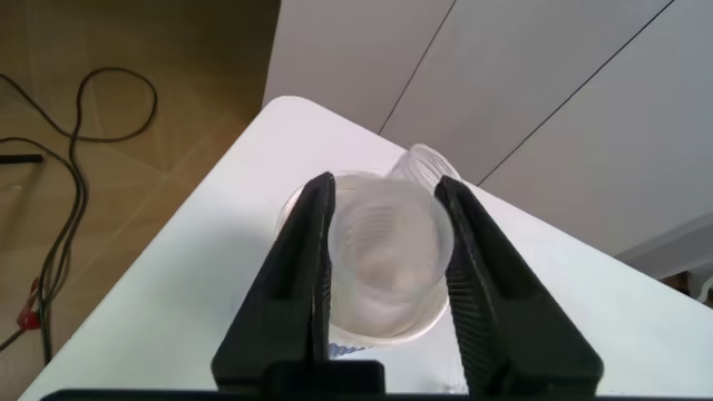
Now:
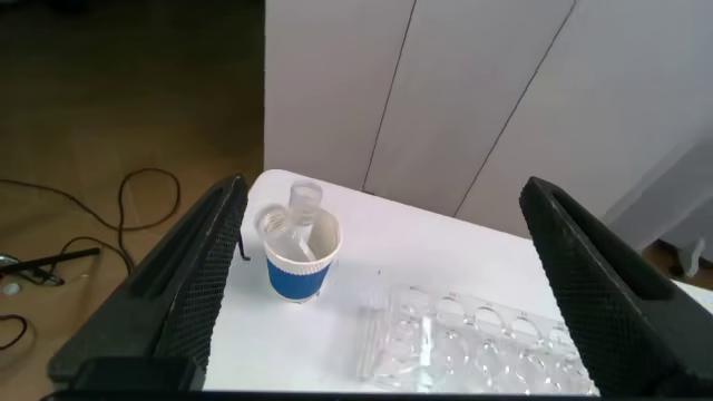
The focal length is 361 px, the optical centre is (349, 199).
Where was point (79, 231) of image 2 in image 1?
[18, 129]
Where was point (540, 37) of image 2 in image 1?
out of view
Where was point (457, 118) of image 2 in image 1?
[509, 82]
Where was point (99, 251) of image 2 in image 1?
[42, 159]
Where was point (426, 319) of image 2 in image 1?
out of view
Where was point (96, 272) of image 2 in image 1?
[34, 185]
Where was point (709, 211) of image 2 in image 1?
out of view
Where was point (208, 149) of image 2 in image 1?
[198, 61]
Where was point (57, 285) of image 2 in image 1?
out of view
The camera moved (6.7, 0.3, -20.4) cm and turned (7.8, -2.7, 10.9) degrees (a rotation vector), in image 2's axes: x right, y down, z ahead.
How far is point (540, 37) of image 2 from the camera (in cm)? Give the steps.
In image 1: out of view, so can't triangulate
Depth ~ 98.2 cm
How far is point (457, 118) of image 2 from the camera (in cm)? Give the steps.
In image 1: (509, 82)
Lens distortion: small
Corrected for the turn = (509, 82) rotated by (-7.8, 2.7, -10.9) degrees = (503, 103)
Disparity in x = 503 - 457 = 46 px
Pixels from centre = 503 - 349 = 154 px
Depth = (focal length * move right - pixels from centre * move ahead) / disparity = (361 * 6.7 - 154 * (-20.4)) / 46 = (2418.7 - (-3141.6)) / 46 = 5560.3 / 46 = 120.9 cm
